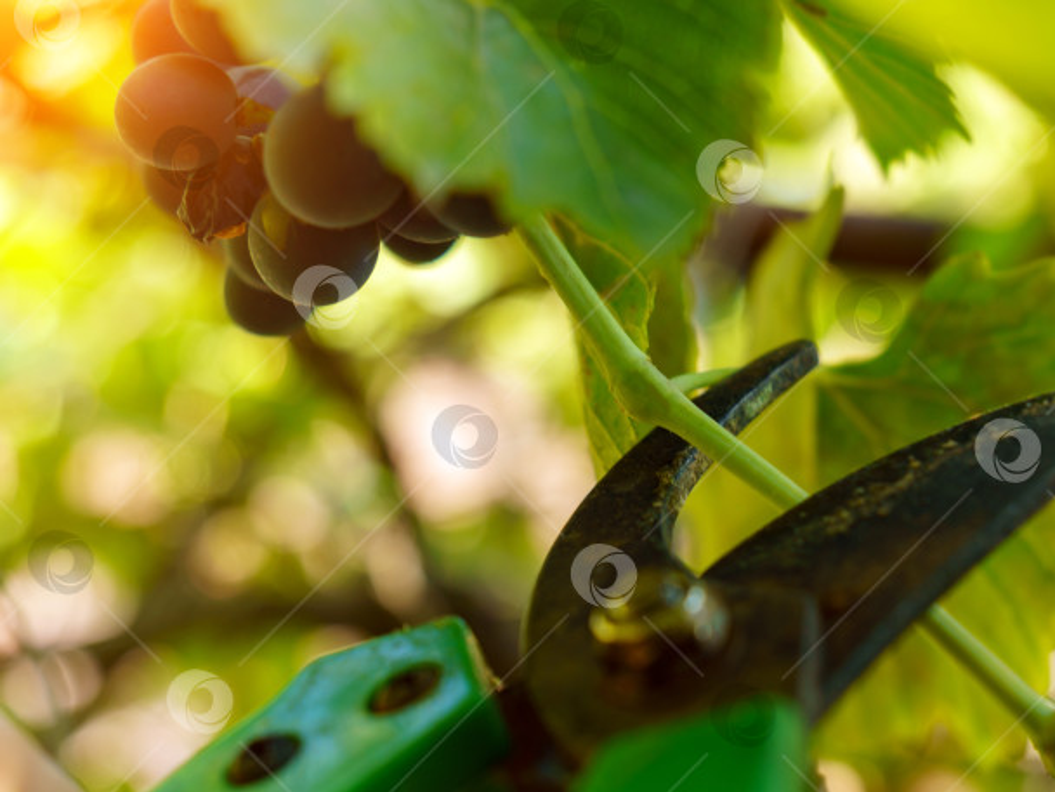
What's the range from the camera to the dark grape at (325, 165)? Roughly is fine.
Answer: Approximately 8 inches.
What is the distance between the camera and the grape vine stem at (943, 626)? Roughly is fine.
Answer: It's about 8 inches away.
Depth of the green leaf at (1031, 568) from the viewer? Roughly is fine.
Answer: About 11 inches from the camera.
